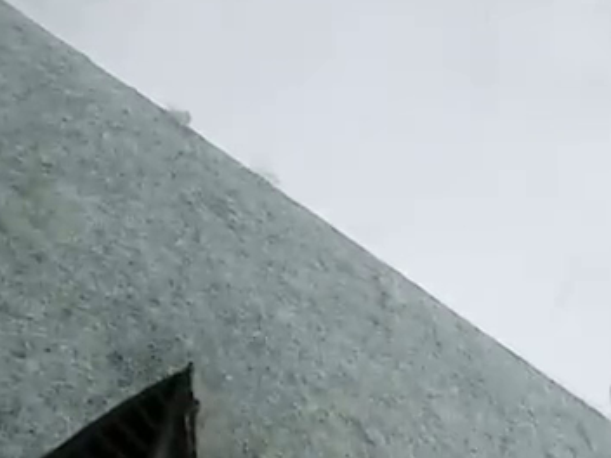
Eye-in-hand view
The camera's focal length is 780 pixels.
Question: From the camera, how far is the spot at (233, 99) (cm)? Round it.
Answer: 44

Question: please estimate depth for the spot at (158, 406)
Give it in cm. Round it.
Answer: 12

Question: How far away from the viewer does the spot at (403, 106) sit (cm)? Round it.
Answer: 44

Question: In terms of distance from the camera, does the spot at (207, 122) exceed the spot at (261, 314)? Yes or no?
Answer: Yes.

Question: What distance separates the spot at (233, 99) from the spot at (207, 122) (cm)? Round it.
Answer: 2

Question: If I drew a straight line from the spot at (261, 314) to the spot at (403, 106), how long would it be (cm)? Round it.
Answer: 15

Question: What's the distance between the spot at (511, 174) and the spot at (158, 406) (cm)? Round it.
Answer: 37

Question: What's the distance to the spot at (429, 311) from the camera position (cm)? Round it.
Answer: 48

